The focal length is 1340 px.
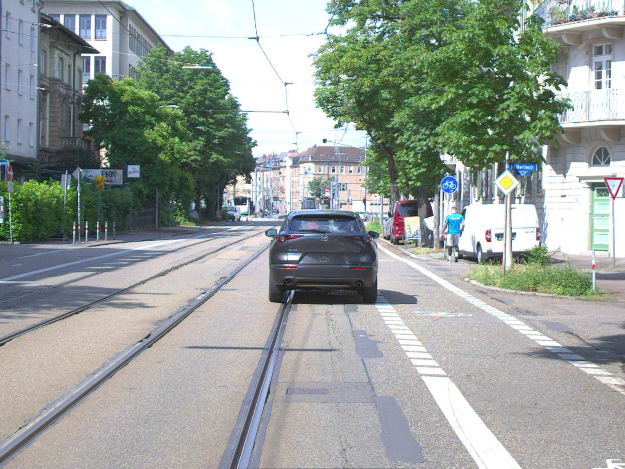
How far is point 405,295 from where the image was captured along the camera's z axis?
24845mm

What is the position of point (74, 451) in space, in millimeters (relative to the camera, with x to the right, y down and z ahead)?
(-1501, 1356, 8439)

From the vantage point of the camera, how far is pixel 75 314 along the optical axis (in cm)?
1932

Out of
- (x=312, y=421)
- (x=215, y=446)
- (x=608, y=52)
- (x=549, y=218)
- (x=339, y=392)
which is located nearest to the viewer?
(x=215, y=446)

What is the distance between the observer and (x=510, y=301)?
24521 mm

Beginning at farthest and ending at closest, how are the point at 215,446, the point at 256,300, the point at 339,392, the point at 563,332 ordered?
the point at 256,300, the point at 563,332, the point at 339,392, the point at 215,446

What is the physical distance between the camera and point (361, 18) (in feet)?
173

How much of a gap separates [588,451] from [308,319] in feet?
33.4

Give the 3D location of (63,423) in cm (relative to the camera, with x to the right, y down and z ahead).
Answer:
(-179, 135, 964)

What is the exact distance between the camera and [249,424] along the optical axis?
31.4 ft

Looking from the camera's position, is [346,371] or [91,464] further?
[346,371]

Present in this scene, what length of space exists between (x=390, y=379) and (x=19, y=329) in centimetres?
615

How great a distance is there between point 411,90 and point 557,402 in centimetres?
4247

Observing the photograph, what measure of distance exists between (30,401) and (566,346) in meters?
7.90

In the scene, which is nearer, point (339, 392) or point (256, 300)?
point (339, 392)

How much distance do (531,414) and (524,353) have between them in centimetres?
483

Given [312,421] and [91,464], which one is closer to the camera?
[91,464]

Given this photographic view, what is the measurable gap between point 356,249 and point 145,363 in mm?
8164

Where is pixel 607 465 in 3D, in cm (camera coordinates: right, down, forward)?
(187, 145, 846)

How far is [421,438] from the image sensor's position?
9.01 metres

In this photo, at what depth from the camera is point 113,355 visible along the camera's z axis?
1389 cm

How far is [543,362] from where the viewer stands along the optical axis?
14349 mm

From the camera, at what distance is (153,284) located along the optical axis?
2669 cm
